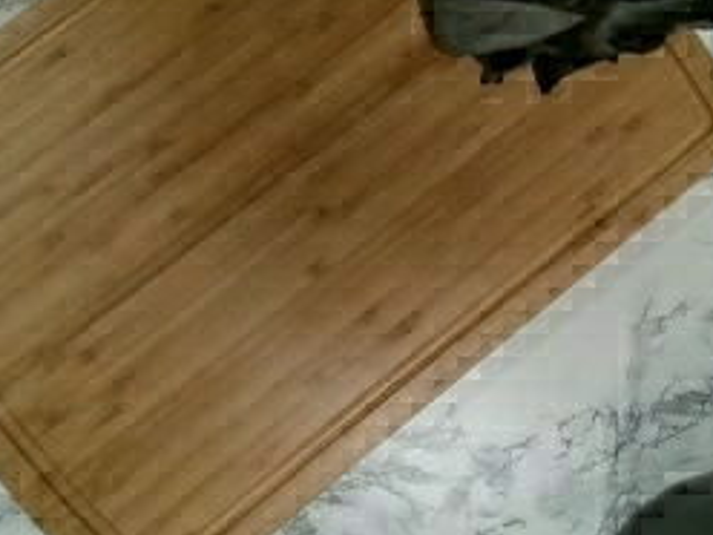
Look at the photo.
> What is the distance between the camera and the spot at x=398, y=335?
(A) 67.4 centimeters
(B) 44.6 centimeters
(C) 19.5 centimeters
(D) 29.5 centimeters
B
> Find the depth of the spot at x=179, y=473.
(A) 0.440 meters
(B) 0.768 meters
A
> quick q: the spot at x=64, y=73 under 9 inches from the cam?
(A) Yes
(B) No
B
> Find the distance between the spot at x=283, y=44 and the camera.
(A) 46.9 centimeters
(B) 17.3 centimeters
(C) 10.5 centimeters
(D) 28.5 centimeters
A
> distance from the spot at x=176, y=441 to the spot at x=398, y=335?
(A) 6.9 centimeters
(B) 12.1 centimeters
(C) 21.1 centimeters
B
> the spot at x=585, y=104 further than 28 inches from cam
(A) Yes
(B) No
B
